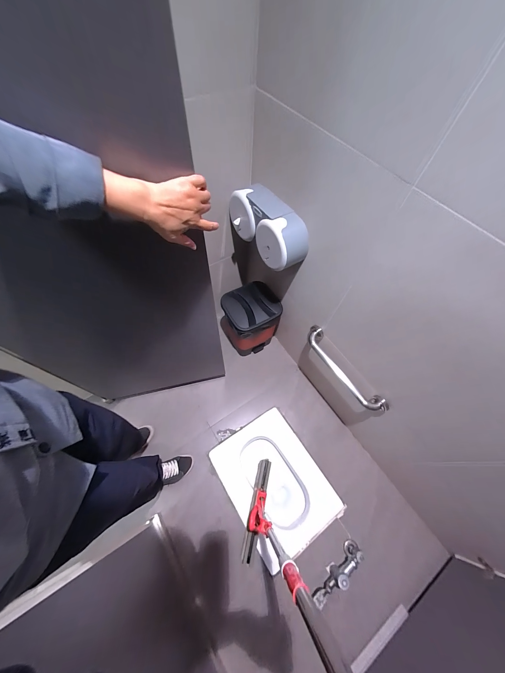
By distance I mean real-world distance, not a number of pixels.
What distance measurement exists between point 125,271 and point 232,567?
1224mm

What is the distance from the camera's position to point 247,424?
4.002 ft

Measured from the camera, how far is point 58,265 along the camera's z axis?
68.7 cm

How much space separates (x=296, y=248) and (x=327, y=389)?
735mm

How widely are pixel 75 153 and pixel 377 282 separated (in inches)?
32.04

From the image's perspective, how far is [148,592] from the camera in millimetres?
846

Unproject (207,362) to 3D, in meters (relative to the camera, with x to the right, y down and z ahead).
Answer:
(-0.208, 0.119, 1.098)

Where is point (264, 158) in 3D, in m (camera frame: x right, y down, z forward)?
(0.039, -0.584, 0.775)

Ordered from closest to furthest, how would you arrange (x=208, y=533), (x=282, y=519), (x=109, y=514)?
(x=109, y=514) → (x=208, y=533) → (x=282, y=519)

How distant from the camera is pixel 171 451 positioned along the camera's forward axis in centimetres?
113.6

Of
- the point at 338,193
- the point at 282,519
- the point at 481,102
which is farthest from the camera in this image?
the point at 282,519

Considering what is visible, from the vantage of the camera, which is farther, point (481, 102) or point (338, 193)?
point (338, 193)

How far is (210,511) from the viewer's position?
1061 mm

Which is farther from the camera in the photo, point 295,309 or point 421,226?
point 295,309

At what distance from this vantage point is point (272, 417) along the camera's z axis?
1240 millimetres

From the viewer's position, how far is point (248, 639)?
84.3cm

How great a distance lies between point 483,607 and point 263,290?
1398mm

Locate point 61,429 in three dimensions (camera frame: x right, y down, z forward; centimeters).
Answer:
(-36.1, 17.5, 44.6)

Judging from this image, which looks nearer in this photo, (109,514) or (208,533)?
(109,514)

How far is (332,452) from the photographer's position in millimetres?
1181

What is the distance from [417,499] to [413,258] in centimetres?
104.2

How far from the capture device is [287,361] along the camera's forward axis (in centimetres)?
139.4

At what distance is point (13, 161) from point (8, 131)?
3.3 cm
